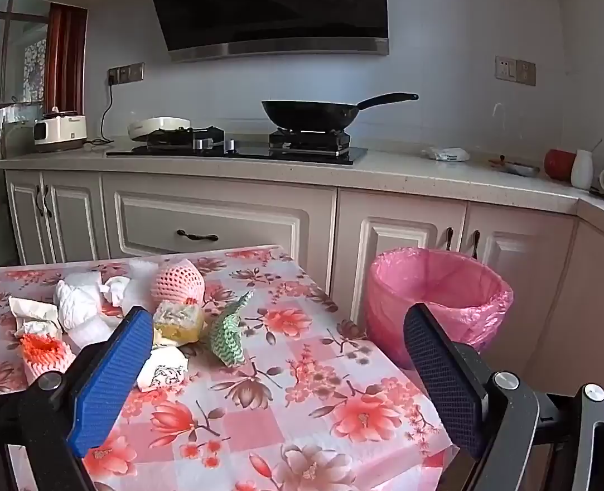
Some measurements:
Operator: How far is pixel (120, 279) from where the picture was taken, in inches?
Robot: 21
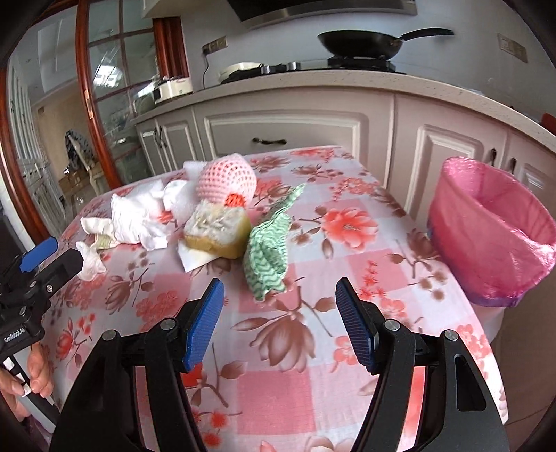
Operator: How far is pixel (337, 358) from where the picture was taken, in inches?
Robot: 6
